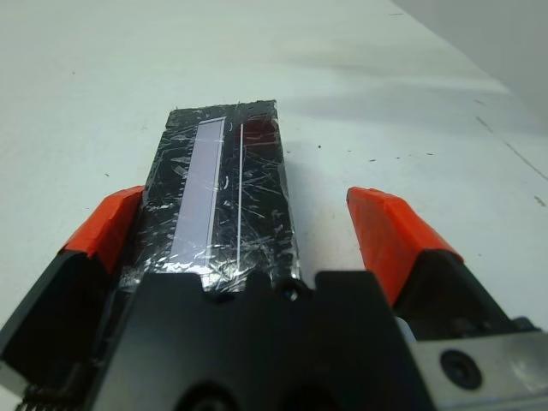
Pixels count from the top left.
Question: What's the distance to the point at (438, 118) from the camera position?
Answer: 181 millimetres

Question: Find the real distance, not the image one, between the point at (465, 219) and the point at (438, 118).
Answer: 93 millimetres

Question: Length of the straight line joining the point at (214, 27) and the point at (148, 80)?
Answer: 148 millimetres

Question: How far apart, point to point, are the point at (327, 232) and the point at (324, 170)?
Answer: 44 millimetres

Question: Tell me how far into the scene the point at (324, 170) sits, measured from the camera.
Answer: 149 millimetres

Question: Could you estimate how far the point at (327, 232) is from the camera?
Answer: 122 millimetres

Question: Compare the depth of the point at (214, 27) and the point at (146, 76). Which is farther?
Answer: the point at (214, 27)

